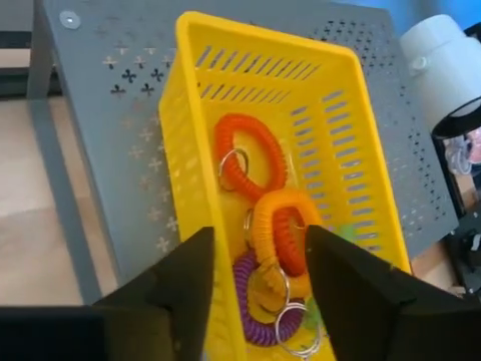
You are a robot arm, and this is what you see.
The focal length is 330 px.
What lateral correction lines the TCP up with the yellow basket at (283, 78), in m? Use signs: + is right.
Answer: +0.016
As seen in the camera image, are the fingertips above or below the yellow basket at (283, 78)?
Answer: below
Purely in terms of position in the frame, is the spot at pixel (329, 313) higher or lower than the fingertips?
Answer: lower
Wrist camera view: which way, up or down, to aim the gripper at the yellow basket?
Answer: up
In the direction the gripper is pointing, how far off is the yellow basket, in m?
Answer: 0.093
